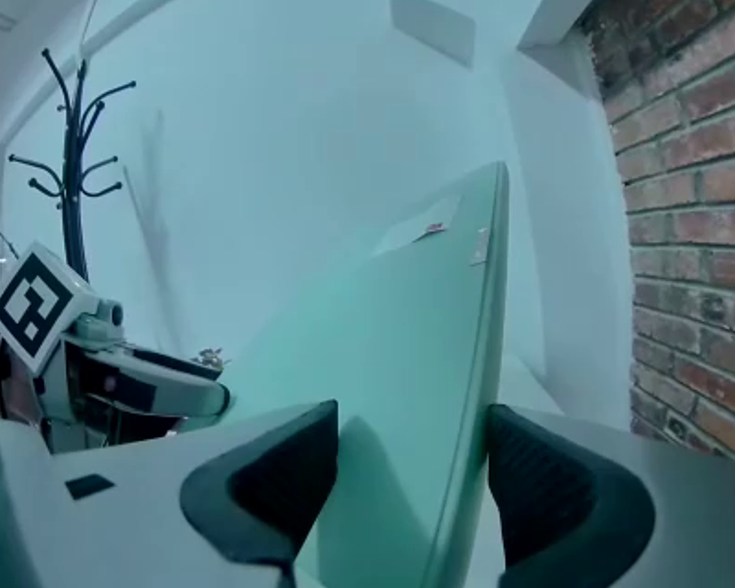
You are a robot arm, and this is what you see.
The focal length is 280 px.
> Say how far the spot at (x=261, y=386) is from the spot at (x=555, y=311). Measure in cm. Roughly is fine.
50 centimeters
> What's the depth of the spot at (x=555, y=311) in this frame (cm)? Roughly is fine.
45 centimeters
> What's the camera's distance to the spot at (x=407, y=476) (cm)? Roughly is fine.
8 centimeters
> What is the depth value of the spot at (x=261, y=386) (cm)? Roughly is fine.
16 centimeters
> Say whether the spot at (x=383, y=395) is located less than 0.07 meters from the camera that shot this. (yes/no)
no
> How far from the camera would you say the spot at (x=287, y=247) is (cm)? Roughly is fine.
66 centimeters
